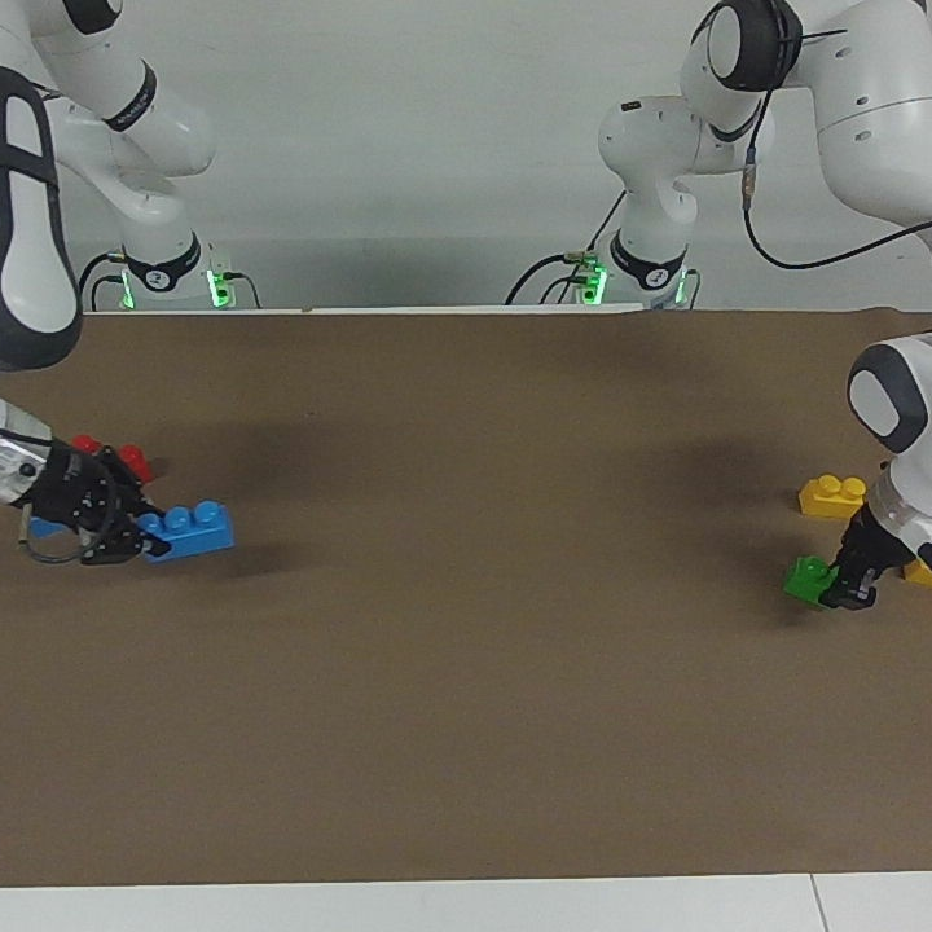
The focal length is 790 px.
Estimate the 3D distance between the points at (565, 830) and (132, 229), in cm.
102.1
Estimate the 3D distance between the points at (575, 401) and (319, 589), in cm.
46.1
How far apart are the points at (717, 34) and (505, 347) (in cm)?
49.8
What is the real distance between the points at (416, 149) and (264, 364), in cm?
78.2
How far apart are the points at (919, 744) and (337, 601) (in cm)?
66.8
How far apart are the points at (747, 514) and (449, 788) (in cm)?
52.2
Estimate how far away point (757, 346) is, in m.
1.211
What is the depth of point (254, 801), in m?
0.824
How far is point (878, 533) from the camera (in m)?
0.815
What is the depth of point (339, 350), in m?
1.200
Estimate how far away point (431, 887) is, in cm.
77.7
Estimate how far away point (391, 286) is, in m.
2.031
